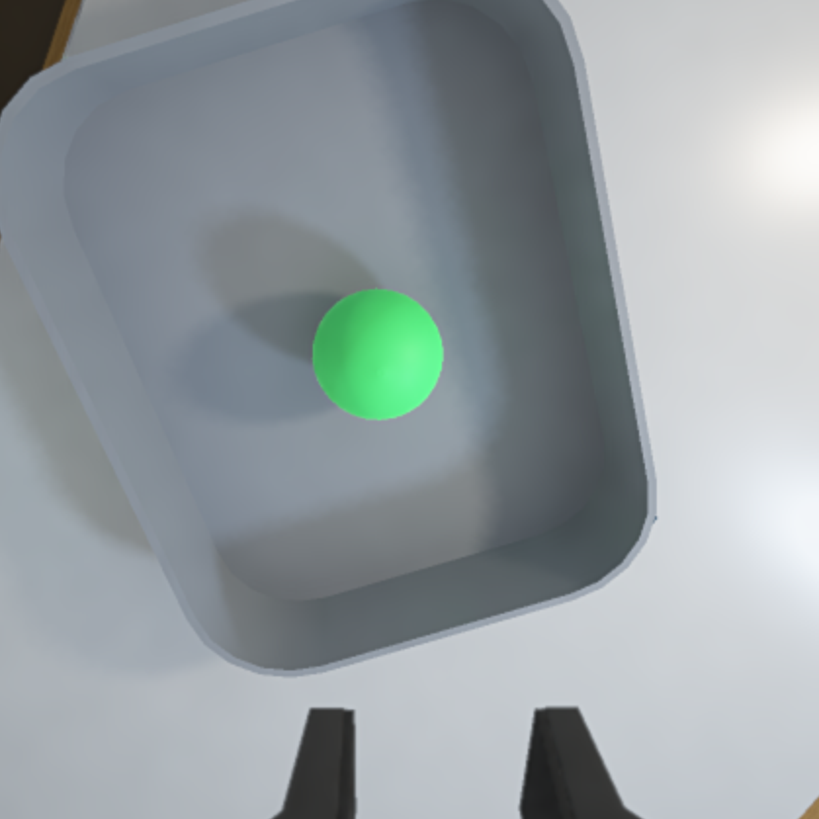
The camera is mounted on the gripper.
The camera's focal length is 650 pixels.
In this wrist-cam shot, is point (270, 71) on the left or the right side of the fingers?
Looks like left.

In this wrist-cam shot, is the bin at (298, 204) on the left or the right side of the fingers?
Looks like left.

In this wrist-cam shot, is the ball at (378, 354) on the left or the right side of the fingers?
Looks like left.

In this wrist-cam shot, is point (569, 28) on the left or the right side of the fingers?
Looks like right.

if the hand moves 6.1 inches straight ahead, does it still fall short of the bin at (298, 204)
Yes

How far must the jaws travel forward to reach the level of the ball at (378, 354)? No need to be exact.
The ball at (378, 354) is 0.17 meters ahead.

